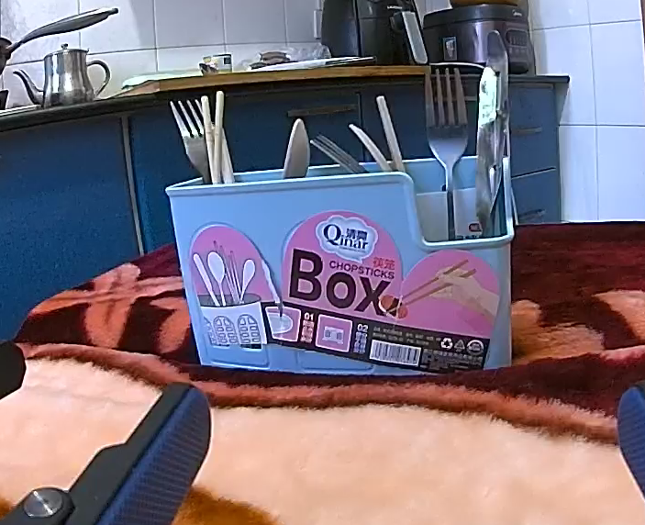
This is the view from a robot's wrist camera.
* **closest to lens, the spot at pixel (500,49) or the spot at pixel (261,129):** the spot at pixel (261,129)
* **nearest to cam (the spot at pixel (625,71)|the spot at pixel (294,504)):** the spot at pixel (294,504)
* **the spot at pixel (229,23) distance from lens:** 139.7 cm
